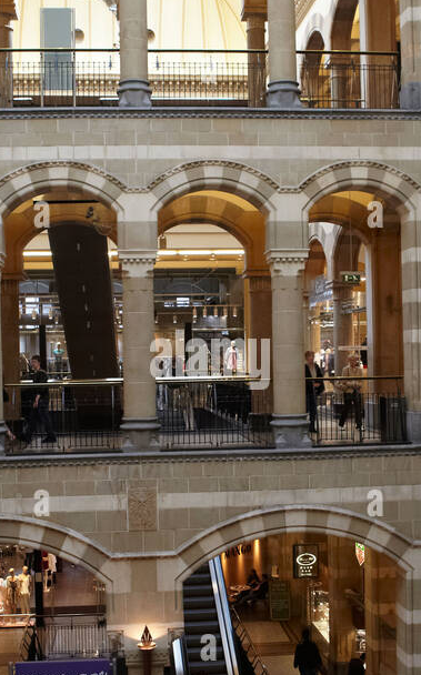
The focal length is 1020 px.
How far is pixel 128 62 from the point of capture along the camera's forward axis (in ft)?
52.4

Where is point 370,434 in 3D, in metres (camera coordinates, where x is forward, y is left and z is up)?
(17.50, -2.76, -1.69)

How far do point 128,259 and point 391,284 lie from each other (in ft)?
22.0

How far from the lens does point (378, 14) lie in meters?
19.4

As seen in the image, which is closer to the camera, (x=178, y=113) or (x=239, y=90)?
(x=178, y=113)

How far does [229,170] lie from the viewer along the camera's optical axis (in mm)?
15769

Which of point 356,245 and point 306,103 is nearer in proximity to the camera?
point 306,103

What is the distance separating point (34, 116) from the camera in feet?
50.8

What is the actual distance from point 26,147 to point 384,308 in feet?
26.8

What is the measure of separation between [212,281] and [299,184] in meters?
15.6

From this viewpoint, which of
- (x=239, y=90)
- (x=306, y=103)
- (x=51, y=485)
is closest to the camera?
(x=51, y=485)

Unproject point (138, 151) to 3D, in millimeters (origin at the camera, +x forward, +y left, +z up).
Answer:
(15615, 1091, 2793)

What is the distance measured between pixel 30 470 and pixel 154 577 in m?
2.46

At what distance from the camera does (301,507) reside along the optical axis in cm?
1531

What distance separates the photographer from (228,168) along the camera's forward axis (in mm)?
15763

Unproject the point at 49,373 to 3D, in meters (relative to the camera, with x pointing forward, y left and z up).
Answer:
(29.98, 4.75, -1.08)

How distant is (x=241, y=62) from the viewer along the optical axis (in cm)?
2683

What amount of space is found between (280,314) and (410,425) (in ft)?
9.00

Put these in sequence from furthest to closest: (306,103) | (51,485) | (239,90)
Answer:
(239,90), (306,103), (51,485)

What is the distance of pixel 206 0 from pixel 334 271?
25.6 ft

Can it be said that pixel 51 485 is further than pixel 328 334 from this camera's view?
No

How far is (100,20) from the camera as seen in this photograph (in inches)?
1091

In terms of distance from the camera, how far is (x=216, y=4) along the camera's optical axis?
27225 mm
